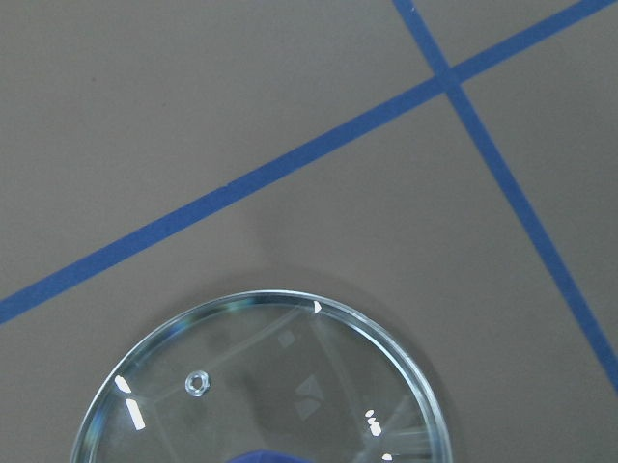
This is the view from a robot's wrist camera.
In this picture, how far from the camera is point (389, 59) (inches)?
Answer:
roughly 9.7 in
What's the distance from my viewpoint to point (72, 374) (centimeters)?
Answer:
roughly 21.2 cm
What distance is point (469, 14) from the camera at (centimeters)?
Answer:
roughly 25.3 cm
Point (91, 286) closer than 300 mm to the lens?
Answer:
yep
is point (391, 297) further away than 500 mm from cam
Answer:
nope
